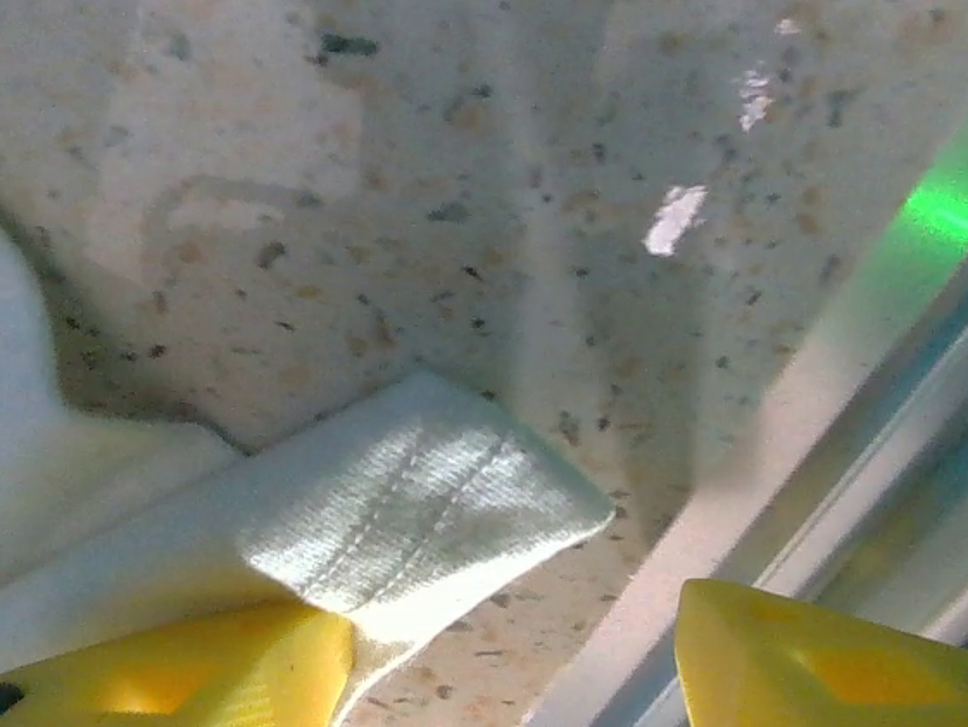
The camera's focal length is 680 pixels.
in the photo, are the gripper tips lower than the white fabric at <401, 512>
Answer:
Yes
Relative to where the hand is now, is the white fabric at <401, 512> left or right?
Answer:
Left
